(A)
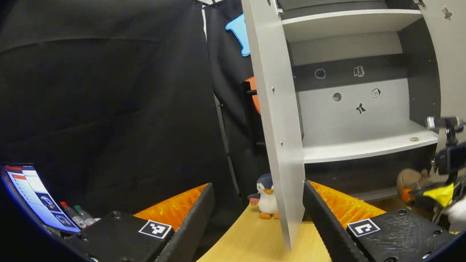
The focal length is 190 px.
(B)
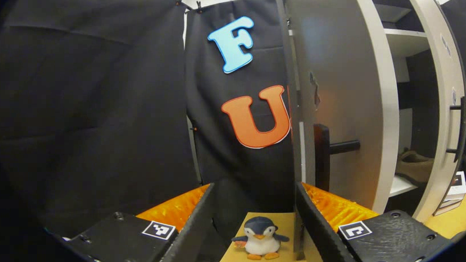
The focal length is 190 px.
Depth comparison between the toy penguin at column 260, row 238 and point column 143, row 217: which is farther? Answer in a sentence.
The farther one is the toy penguin at column 260, row 238.
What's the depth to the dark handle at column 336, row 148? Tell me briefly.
Approximately 13.9 cm.
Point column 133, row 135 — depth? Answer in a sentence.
Point column 133, row 135 sits about 74.9 cm away.
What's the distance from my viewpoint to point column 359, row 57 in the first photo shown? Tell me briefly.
About 55.7 cm from the camera.
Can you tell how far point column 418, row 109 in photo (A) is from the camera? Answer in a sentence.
It's roughly 42.3 cm from the lens.
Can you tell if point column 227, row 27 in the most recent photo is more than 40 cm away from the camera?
yes
